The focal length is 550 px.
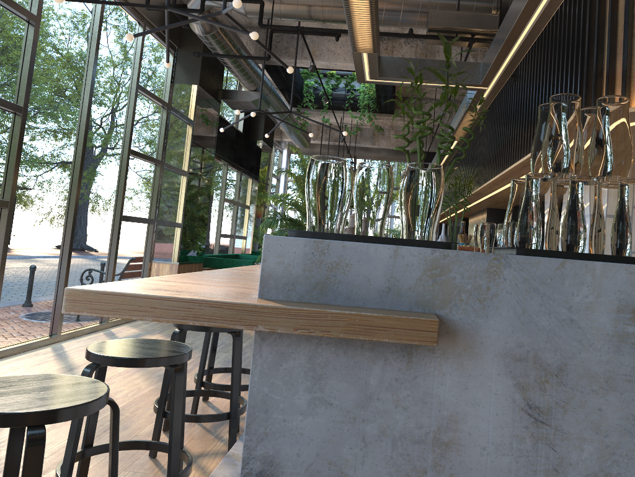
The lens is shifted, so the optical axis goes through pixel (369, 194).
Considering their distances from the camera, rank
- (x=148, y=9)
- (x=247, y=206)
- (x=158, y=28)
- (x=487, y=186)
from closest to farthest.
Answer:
1. (x=158, y=28)
2. (x=148, y=9)
3. (x=487, y=186)
4. (x=247, y=206)

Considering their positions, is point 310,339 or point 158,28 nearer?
point 310,339

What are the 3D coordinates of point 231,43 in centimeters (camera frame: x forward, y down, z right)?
(697, -191, -175)

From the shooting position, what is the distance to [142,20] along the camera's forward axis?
6.78 m

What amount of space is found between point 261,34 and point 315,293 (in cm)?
793

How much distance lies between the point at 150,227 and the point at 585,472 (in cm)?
720

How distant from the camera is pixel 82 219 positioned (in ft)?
19.3

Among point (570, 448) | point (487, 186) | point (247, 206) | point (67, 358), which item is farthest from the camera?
point (247, 206)

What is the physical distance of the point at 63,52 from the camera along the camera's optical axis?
5.34m

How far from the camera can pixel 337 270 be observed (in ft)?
4.29

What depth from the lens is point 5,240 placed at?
466 cm

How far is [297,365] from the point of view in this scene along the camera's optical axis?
1289 mm

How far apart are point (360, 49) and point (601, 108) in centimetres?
197

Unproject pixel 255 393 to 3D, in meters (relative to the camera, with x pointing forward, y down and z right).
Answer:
(1.29, 0.46, -0.27)

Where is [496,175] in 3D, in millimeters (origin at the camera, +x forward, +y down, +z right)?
(6050, -208, 1388)

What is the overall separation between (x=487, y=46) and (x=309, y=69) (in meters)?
2.06

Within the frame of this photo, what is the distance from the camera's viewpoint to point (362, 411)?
4.18 feet

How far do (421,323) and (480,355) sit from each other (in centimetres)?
21

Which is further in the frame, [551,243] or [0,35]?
[0,35]

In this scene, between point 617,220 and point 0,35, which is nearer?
point 617,220

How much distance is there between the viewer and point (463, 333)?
1.28 meters

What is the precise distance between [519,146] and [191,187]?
15.9 feet

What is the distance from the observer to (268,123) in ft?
40.0
